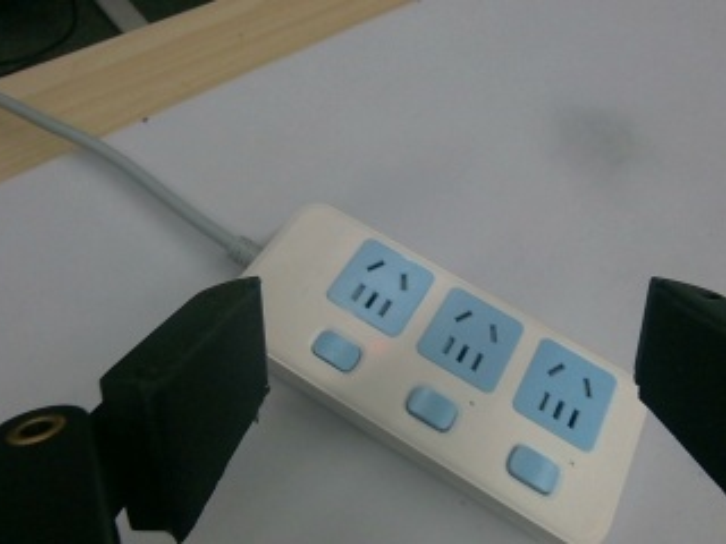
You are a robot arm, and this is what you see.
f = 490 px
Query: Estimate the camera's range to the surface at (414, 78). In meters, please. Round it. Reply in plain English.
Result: The camera is separated from the surface at (414, 78) by 0.30 meters.
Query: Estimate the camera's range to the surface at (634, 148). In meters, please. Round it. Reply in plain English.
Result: The camera is separated from the surface at (634, 148) by 0.28 meters.
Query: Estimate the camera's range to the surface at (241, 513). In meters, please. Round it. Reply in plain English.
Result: The camera is separated from the surface at (241, 513) by 0.19 meters.
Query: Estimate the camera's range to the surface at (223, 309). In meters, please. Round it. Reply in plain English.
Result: The camera is separated from the surface at (223, 309) by 0.09 meters.
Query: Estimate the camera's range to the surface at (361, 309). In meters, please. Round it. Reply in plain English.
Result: The camera is separated from the surface at (361, 309) by 0.20 meters.
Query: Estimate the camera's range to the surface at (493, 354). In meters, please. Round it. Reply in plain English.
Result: The camera is separated from the surface at (493, 354) by 0.19 meters.
